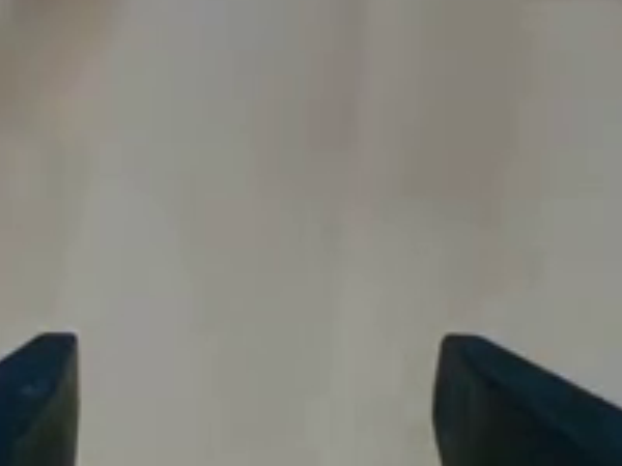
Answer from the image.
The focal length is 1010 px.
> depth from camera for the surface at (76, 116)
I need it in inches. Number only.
13.9
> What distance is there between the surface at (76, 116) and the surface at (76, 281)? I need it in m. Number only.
0.063
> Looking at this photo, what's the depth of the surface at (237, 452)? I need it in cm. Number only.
30.1
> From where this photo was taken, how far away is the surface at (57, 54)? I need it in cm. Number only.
36.5
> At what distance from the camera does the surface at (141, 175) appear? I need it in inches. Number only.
13.4
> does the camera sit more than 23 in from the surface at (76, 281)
No
